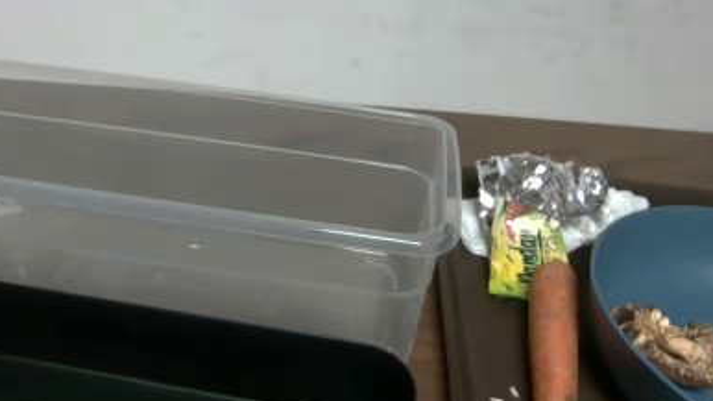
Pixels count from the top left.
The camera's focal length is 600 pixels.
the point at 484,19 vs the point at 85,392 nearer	The point at 85,392.
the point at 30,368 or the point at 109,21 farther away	The point at 109,21.
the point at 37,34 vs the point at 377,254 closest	The point at 377,254.
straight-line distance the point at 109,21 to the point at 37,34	2.9 in.
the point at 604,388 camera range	12.1 in.
